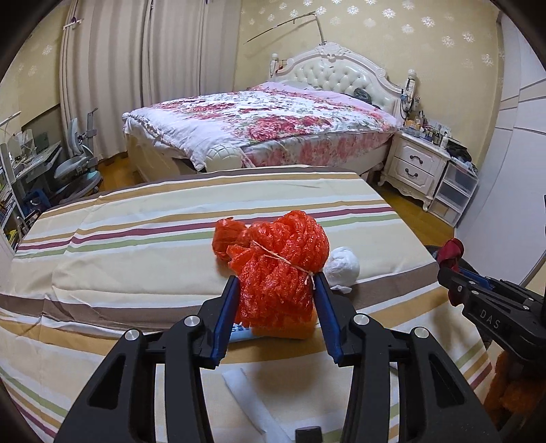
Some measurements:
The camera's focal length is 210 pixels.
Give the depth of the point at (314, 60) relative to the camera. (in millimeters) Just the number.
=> 1858
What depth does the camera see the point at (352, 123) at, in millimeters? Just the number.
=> 963
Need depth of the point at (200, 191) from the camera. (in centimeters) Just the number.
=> 32.7
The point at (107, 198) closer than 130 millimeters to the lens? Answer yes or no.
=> No
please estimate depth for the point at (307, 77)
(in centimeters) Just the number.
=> 201.7
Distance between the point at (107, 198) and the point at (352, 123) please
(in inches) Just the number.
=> 43.5
